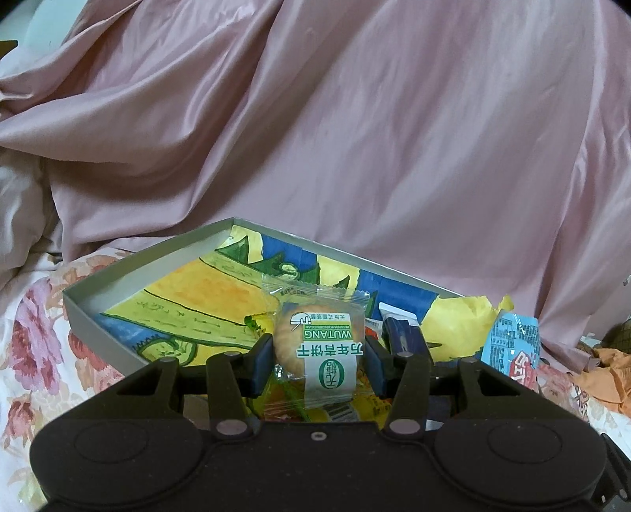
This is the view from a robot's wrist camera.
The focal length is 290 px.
Question: How far does the shallow grey box at (102, 291) lie from the point of view of this shot? Measure in mm. No need to be exact. Return JSON.
Answer: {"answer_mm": 182}

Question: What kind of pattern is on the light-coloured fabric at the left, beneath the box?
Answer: It has a floral pattern with pink and reddish flowers.

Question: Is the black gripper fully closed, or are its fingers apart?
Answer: The gripper's fingers are apart, with a packet visible between them.

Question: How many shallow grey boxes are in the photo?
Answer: There is one shallow grey box.

Question: Give the 3D distance separating the shallow grey box at (102, 291) and pixel (79, 225). Measure in mm. No need to be exact. Return JSON.
Answer: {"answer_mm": 147}

